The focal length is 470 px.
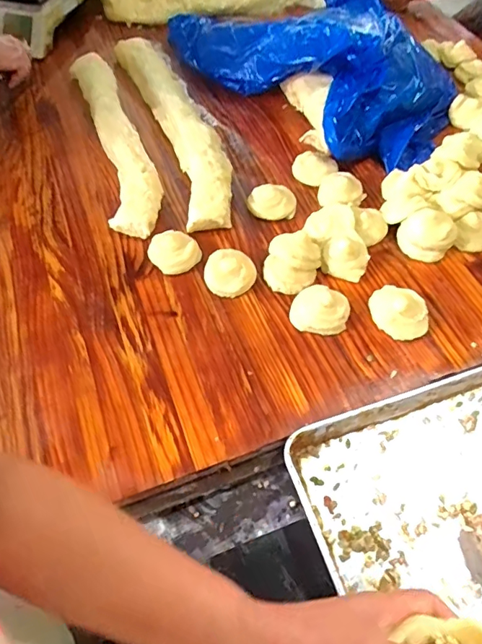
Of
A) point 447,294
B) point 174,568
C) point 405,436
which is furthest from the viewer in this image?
point 447,294

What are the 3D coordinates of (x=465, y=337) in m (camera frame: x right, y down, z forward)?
(0.331, 0.023, 0.694)

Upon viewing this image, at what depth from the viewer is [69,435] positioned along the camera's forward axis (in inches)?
24.89

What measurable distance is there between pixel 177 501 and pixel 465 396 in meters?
0.42

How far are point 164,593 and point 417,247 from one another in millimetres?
658

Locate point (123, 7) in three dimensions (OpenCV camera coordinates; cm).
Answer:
(-30.4, -81.4, 122.1)

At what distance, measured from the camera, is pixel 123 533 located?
291mm

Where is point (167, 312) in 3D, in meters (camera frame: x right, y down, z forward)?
(-0.113, -0.014, 0.724)

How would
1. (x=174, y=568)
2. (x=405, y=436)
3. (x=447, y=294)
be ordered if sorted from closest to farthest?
(x=174, y=568) → (x=405, y=436) → (x=447, y=294)

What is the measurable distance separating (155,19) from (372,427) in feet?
4.05

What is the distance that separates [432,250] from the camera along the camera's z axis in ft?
2.52

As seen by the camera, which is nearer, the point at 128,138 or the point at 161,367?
the point at 161,367

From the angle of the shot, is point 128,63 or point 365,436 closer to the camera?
point 365,436

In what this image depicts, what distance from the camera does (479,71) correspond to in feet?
3.41

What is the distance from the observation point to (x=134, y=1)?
1.25m

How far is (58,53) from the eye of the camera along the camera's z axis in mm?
1238

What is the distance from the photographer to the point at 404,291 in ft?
2.35

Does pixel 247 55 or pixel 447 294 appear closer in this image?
pixel 447 294

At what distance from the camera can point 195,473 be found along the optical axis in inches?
23.41

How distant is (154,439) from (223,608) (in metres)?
0.36

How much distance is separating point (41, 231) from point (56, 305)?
167 mm

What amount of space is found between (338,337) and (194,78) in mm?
783

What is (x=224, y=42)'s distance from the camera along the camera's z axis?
3.492 ft
